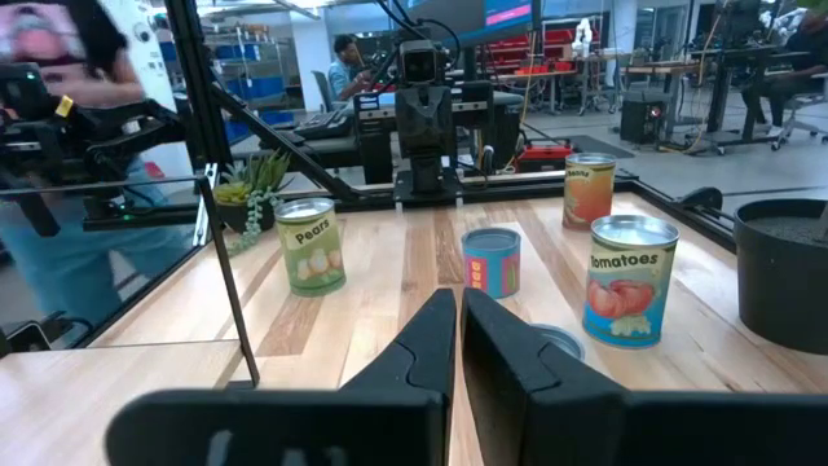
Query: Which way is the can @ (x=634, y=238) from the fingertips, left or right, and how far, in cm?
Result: right 16.5 centimetres
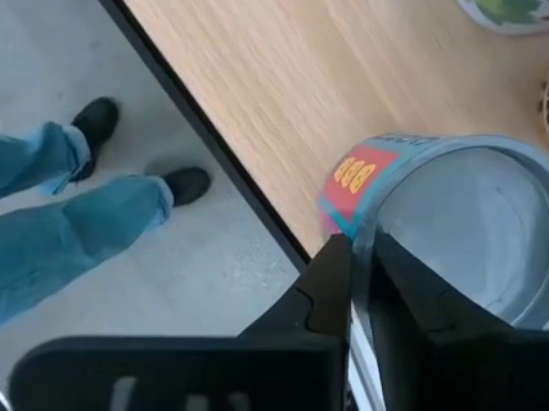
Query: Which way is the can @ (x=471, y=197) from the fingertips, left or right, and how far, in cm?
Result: right 3.5 centimetres
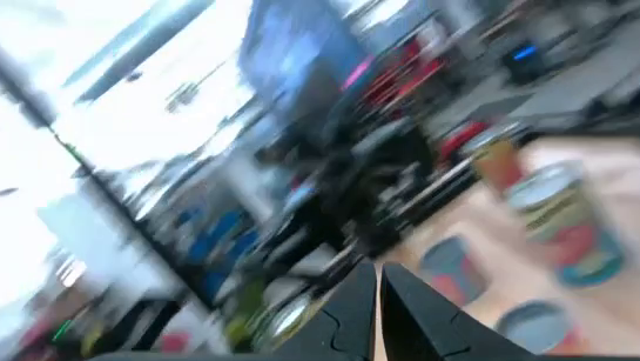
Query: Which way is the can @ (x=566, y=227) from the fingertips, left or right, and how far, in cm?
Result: right 18.7 centimetres
